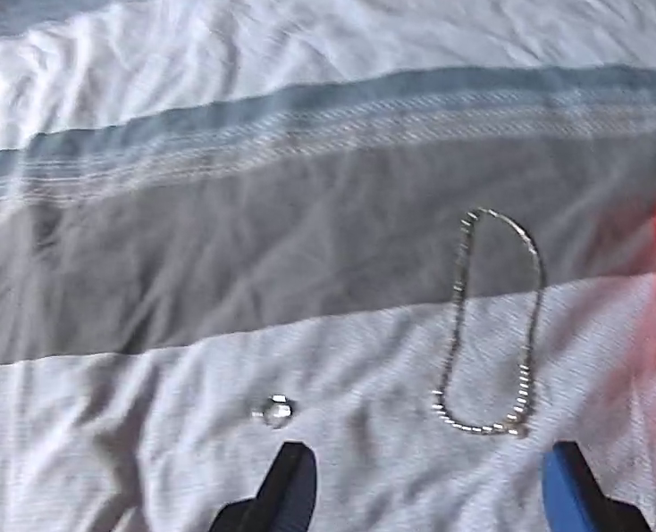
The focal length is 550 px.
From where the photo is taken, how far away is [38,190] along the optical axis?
0.47 metres

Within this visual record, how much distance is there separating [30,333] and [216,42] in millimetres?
386

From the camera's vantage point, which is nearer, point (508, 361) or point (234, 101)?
point (508, 361)

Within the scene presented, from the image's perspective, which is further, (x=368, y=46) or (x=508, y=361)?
(x=368, y=46)

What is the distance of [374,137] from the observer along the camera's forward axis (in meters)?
0.45

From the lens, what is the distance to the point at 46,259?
410mm

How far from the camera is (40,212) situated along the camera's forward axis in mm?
446

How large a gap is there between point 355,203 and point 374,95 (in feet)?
0.46

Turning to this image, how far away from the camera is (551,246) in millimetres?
368

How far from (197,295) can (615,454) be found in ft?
0.96

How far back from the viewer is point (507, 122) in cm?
45.3

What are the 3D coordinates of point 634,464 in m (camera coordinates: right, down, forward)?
(0.177, 0.117, 0.270)

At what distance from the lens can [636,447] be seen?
0.906 feet

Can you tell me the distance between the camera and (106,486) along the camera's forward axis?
29.7 centimetres

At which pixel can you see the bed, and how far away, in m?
(349, 49), 0.547 m

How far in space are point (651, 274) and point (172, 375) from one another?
0.34 m

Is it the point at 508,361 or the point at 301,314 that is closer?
the point at 508,361

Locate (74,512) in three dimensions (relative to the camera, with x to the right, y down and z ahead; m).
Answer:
(-0.162, 0.144, 0.287)
